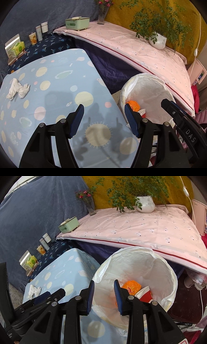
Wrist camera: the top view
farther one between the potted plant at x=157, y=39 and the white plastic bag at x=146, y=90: the potted plant
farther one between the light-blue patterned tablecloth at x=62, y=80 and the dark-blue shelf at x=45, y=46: the dark-blue shelf
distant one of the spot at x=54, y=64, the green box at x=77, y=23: the green box at x=77, y=23
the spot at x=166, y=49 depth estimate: 23.3 inches
